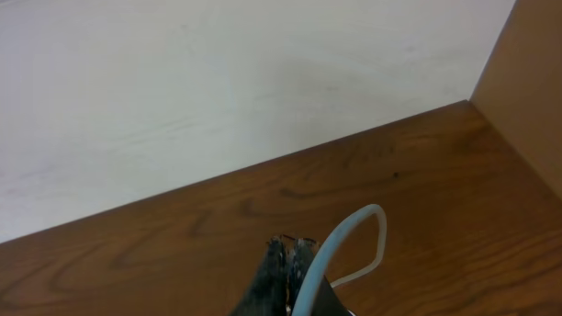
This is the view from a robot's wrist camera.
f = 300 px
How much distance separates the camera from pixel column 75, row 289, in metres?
0.47 metres
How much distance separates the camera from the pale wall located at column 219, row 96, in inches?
16 inches
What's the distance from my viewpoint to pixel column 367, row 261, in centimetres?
43 centimetres
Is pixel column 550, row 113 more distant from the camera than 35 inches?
no
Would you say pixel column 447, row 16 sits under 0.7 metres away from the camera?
yes
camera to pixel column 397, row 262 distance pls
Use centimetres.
42 centimetres
